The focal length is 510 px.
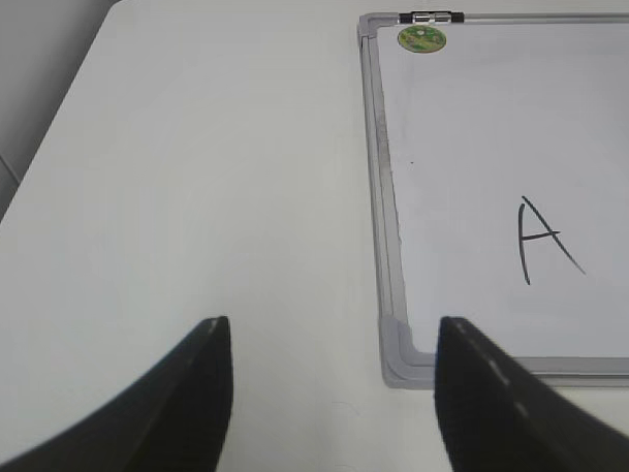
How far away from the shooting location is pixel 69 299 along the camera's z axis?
0.379 m

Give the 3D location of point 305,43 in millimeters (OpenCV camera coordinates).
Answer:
(-11, -218, 571)

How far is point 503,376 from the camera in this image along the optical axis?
90 millimetres

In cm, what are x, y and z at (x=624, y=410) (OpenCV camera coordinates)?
(19.5, 11.0, 32.6)

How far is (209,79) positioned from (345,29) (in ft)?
0.569

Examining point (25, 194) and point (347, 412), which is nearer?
point (347, 412)

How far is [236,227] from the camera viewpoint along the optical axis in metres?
0.416

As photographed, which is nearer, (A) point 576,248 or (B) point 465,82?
(A) point 576,248

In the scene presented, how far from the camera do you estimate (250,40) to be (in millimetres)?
577

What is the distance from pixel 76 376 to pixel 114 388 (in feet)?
0.092

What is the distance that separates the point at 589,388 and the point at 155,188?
1.189 feet

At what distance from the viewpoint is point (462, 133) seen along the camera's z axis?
0.474 metres

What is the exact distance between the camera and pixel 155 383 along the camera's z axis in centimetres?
8.9

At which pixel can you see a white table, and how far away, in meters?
[212, 176], 0.452 meters

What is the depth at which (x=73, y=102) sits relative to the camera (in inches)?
20.30

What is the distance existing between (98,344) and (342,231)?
0.646 ft

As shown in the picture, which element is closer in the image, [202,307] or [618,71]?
[202,307]

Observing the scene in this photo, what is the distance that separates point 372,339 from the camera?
1.171 ft
